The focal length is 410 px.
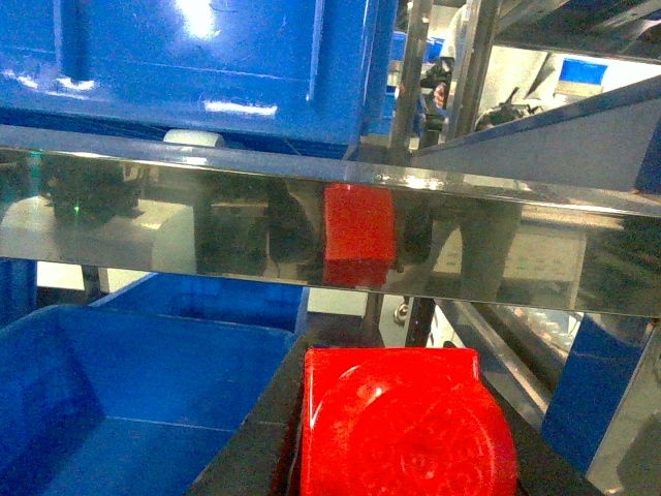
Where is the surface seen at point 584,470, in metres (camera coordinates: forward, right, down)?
(0.184, 0.111, 0.095)

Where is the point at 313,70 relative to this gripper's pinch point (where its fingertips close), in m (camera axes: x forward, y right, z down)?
(0.067, -0.018, -0.099)

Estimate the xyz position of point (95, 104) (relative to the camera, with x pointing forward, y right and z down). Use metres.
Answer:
(0.172, -0.100, -0.064)

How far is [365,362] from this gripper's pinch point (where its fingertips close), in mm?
30

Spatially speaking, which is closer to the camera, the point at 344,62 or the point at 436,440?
the point at 436,440

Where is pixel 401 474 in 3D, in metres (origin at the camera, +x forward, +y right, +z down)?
(0.060, 0.010, 0.032)

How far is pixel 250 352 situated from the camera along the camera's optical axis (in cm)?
54.0

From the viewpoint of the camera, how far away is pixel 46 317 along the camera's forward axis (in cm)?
51.6

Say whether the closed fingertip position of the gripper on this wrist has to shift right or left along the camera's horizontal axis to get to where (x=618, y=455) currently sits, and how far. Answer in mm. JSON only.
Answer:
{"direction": "right", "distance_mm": 113}

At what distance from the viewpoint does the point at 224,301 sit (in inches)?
39.13

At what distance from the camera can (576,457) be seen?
0.189 m

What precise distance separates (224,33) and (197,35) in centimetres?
1.1

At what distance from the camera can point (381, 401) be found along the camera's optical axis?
65 mm

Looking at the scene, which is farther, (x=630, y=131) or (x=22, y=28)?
(x=630, y=131)

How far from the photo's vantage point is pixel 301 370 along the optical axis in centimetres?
7.9

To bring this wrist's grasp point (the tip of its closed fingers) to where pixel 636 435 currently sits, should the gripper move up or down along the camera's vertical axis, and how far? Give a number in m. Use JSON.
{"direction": "down", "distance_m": 0.052}

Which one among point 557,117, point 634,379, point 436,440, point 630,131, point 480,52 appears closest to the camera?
point 436,440

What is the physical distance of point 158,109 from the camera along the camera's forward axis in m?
0.173

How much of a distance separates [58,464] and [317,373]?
1.904 ft

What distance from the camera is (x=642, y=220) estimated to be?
0.135 metres

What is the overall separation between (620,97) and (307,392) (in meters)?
0.239

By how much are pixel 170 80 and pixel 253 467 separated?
0.532 ft

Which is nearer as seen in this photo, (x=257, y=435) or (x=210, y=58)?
(x=257, y=435)

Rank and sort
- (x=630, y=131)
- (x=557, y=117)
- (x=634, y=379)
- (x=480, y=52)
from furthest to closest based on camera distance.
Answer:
(x=480, y=52)
(x=557, y=117)
(x=630, y=131)
(x=634, y=379)

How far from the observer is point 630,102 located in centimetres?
20.8

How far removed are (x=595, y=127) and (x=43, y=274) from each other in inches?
46.38

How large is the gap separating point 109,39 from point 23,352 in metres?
0.463
